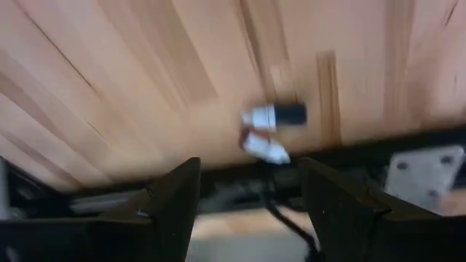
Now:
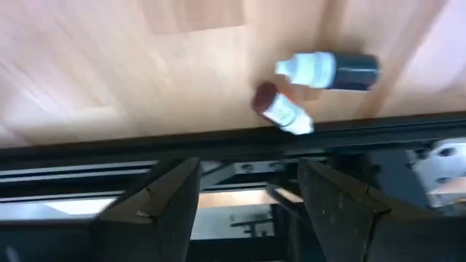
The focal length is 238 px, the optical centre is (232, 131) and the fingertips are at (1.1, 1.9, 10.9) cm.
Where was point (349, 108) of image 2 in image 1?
[315, 139]
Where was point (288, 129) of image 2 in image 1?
[271, 160]
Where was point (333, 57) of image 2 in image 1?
[273, 107]
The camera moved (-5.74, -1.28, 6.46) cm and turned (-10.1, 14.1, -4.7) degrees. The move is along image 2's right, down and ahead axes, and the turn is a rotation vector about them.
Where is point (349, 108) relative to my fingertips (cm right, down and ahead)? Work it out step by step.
Same point in image 1: (315, 139)
Lens distortion: small
With the camera's turn undone = (315, 139) rotated by (10.1, -14.1, 4.7) degrees = (254, 101)
Shift in x = 254 - 349 = -95 px
Pixels from centre = 254 - 232 = 22 px
Depth = (focal length * move right - pixels from centre * move ahead) / shift = (238 * (-5.74) - 22 * 6.46) / (-95) = (-1366.12 - 142.12) / (-95) = -1508.24 / (-95) = 15.9 cm
Right of the camera = (x - centre x) * depth / focal length = (349 - 232) * 15.9 / 238 = 7.8 cm
Down from the camera = (y - centre y) * depth / focal length = (108 - 131) * 15.9 / 238 = -1.5 cm
Offset = (right, down, depth) - fingertips = (7.8, -1.5, 15.9) - (1.1, 1.9, 10.9) = (6.7, -3.4, 5.0) cm
Between the fingers? no
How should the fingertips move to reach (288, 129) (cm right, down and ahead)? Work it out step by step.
Same point in image 1: (271, 160)
Lens distortion: small
With the camera's turn undone = (271, 160) rotated by (10.1, -14.1, 4.7) degrees = (211, 118)
Shift in x = 211 - 288 = -77 px
Pixels from centre = 211 - 232 = -21 px
Depth = (focal length * move right - pixels from centre * move ahead) / shift = (238 * (-5.74) - (-21) * 6.46) / (-77) = (-1366.12 - (-135.66)) / (-77) = -1230.46 / (-77) = 16.0 cm
Right of the camera = (x - centre x) * depth / focal length = (288 - 232) * 16.0 / 238 = 3.8 cm
Down from the camera = (y - centre y) * depth / focal length = (129 - 131) * 16.0 / 238 = -0.1 cm
Offset = (right, down, depth) - fingertips = (3.8, -0.1, 16.0) - (1.1, 1.9, 10.9) = (2.7, -2.0, 5.1) cm
Between the fingers? no
